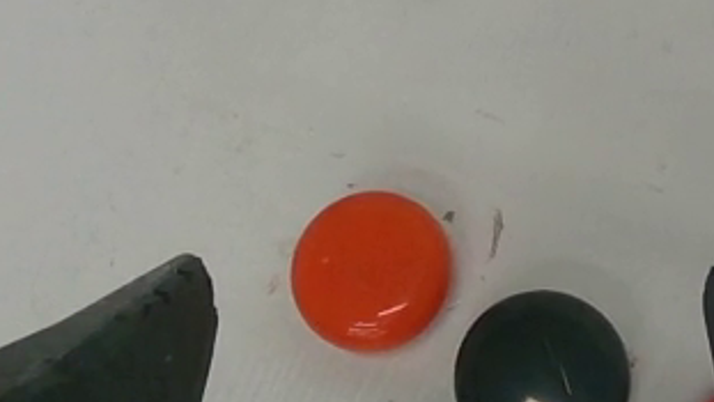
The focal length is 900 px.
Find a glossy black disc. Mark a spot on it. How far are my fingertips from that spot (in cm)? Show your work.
Where the fingertips would meet: pixel (460, 277), depth ≈ 14.9 cm
Glossy black disc: pixel (545, 377), depth ≈ 24.2 cm
Forward = object depth - fingertip depth = 24.2 - 14.9 = 9.3 cm
Right of the fingertips ≈ 2.2 cm
Down from the fingertips ≈ 3.8 cm
Distance = √(forward² + right² + down²) = √(9.3² + 2.2² + 3.8²) = 10.3 cm
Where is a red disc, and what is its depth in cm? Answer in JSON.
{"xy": [373, 269], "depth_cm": 26.1}
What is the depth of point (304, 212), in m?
0.29
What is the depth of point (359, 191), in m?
0.29
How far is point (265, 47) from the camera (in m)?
0.32
